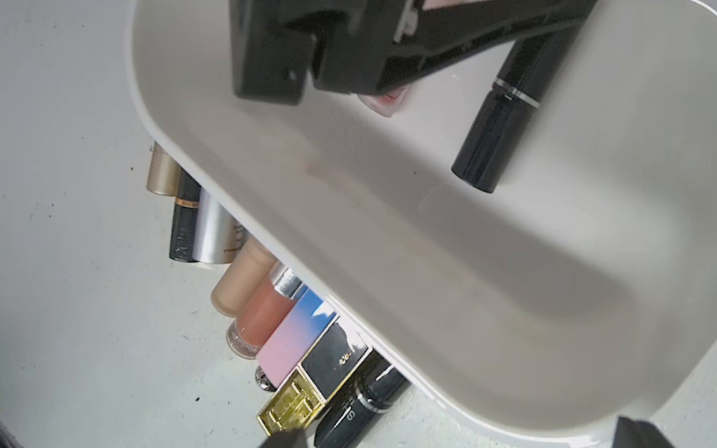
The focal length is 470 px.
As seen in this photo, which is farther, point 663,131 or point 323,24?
point 663,131

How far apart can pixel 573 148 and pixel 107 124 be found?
11.62 inches

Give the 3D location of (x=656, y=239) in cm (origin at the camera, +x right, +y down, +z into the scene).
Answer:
(11.3, 0.5, 16.4)

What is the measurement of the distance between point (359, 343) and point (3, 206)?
33.1cm

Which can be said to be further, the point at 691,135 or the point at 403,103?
the point at 403,103

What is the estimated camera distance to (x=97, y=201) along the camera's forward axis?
0.34 metres

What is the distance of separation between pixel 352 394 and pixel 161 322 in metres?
0.15

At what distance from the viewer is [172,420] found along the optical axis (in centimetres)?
31.3

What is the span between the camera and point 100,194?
0.34 m

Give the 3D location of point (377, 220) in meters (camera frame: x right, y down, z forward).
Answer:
(0.011, -0.002, 0.221)

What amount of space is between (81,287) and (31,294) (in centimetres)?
5.8

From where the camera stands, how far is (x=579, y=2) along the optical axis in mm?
136

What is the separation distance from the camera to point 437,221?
8.31 inches

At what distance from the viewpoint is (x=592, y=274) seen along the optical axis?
0.18m

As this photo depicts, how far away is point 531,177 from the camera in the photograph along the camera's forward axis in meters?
0.19

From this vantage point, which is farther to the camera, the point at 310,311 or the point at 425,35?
the point at 310,311

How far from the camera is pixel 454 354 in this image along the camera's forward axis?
0.525 feet
